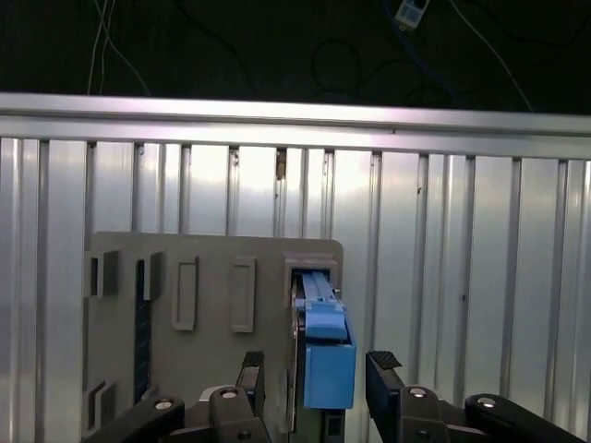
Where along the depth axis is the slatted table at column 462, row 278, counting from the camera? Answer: Approx. 31.2 cm.
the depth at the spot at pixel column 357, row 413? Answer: Approx. 31.2 cm.
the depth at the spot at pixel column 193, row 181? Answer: Approx. 30.7 cm.
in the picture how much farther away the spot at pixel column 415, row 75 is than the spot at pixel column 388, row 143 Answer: Approx. 81.3 cm.
